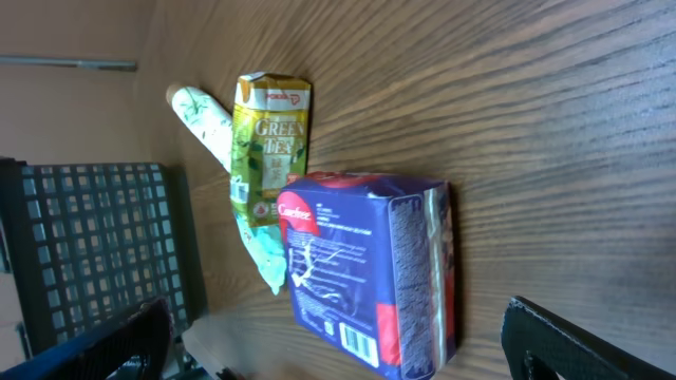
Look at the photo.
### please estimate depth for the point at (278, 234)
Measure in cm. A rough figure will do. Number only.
36

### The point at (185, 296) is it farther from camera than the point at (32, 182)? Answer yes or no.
yes

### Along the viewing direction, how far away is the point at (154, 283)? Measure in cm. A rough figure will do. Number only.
64

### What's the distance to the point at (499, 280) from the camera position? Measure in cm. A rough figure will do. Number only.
19

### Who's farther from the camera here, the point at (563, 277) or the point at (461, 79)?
point at (461, 79)

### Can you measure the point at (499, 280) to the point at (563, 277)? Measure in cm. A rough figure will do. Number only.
3

